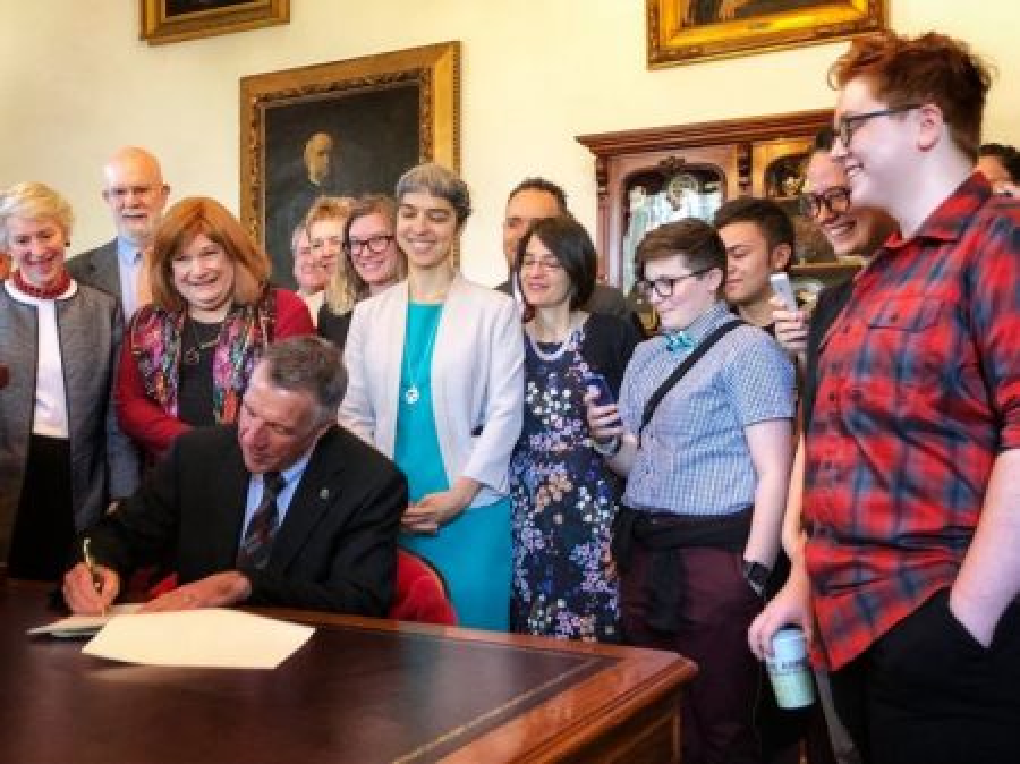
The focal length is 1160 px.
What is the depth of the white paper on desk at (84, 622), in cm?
178.2
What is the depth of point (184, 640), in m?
1.72
